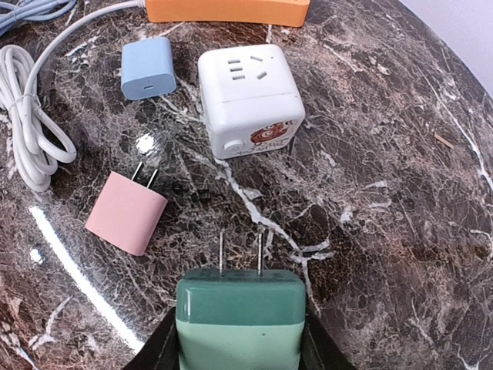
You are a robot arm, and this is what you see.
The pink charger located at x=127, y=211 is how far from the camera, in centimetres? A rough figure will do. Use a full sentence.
The pink charger located at x=127, y=211 lies at roughly 15 centimetres from the camera.
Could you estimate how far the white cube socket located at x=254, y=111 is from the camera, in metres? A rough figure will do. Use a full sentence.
The white cube socket located at x=254, y=111 sits 0.14 metres from the camera.
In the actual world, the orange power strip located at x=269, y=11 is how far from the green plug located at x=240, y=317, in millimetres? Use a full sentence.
The estimated distance from the green plug located at x=240, y=317 to the orange power strip located at x=269, y=11 is 251 millimetres.
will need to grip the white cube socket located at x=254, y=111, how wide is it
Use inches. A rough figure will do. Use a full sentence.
The span of the white cube socket located at x=254, y=111 from edge to edge is 2 inches.
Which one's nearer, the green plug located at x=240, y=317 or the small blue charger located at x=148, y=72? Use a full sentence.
From the camera's viewpoint, the closer of the green plug located at x=240, y=317 and the small blue charger located at x=148, y=72 is the green plug.
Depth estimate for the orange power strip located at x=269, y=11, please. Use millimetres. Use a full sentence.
From where the picture was taken, the orange power strip located at x=269, y=11 is about 214 millimetres away.
